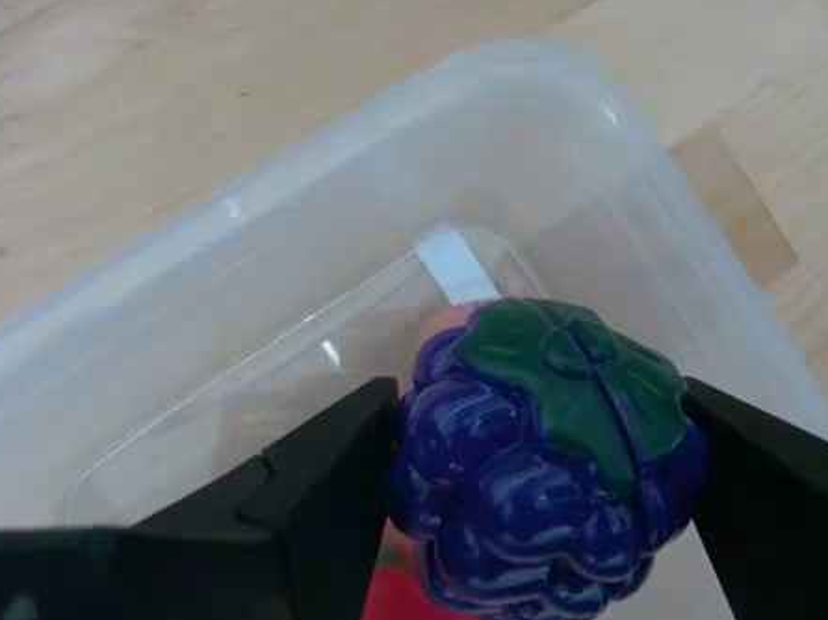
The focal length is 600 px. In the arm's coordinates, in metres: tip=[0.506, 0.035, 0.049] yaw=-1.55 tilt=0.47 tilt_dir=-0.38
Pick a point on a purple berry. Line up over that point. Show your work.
Purple berry: pixel (544, 452)
Going straight down, the gripper lands at: (539, 408)
Gap right in the image: about -0.009 m
Gap up in the image: about -0.003 m
Image right, in the arm's axes = (cos(yaw), sin(yaw)) = (cos(-1.55), sin(-1.55)) = (0.021, -1.000)
Image up, in the arm's axes = (-sin(yaw), cos(yaw)) = (1.000, 0.021)
Move = gap right * image right + gap up * image up = -0.009 * (0.021, -1.000) + (-0.003) * (1.000, 0.021) = (-0.003, 0.009) m
Goal = tip + move = (0.506, 0.035) + (-0.003, 0.009) = (0.503, 0.044) m
Length of the move = sqrt((-0.003)^2 + 0.009^2) = 0.009 m
Lined up to begin with (within 0.02 m)? 0.009 < 0.02, so yes
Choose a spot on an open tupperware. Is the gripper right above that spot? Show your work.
Open tupperware: pixel (164, 318)
Going straight down, the gripper lands at: (539, 408)
Gap right in the image: about -0.081 m
Gap up in the image: about 0.019 m
Image right, in the arm's axes = (cos(yaw), sin(yaw)) = (cos(-1.55), sin(-1.55)) = (0.021, -1.000)
Image up, in the arm's axes = (-sin(yaw), cos(yaw)) = (1.000, 0.021)
Move = gap right * image right + gap up * image up = -0.081 * (0.021, -1.000) + 0.019 * (1.000, 0.021) = (0.017, 0.081) m
Goal = tip + move = (0.506, 0.035) + (0.017, 0.081) = (0.523, 0.116) m
Length of the move = sqrt(0.017^2 + 0.081^2) = 0.083 m
Lined up (within 0.02 m)? 0.083 >= 0.02, so no
